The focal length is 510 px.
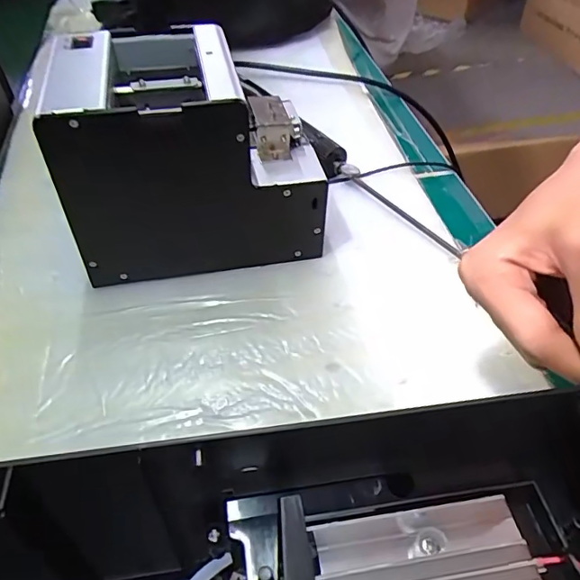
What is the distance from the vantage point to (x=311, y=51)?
70.9 centimetres

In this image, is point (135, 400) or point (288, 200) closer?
point (135, 400)

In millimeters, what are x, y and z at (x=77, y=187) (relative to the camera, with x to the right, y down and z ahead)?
(-135, -65, 325)

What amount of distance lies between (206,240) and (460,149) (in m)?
0.935

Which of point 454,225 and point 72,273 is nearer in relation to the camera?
point 72,273

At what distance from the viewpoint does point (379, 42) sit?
1.198m

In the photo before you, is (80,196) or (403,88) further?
(403,88)

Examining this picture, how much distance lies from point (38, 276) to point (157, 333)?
11.6cm

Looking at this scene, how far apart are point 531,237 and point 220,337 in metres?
0.215

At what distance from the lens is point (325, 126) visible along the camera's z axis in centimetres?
65.6

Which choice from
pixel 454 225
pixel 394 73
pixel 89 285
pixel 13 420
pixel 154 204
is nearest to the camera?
pixel 13 420

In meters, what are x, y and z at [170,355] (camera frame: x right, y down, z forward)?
(-0.081, 0.044, 0.348)

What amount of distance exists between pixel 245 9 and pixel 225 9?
1.32 inches

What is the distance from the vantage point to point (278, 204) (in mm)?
368

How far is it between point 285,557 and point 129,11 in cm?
73.4

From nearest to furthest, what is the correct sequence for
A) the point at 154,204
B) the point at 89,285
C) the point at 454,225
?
the point at 154,204
the point at 89,285
the point at 454,225

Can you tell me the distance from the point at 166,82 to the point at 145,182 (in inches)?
2.89

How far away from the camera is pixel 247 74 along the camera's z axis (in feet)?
2.040

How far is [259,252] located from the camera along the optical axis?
0.399 meters

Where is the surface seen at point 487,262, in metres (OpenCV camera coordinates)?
(0.085, -0.012, 0.220)

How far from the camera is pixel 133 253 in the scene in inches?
14.69

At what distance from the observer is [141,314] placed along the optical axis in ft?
1.220

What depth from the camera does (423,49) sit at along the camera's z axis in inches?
96.61
